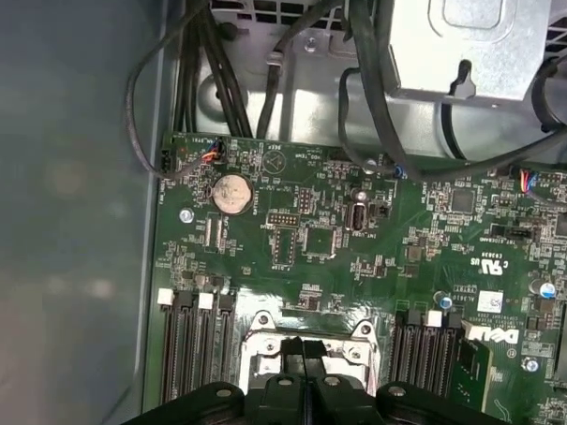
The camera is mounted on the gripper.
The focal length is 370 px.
<question>Which is at less depth: the point at x=121, y=393 or the point at x=444, y=141?</question>
<answer>point at x=121, y=393</answer>
<question>Give the depth of the point at x=438, y=111 relative to the camera. Measure in metres.</question>
<answer>0.210</answer>
<question>is the point at x=409, y=230 further away than 0.1 m from cam
Answer yes or no.</question>
<answer>yes</answer>
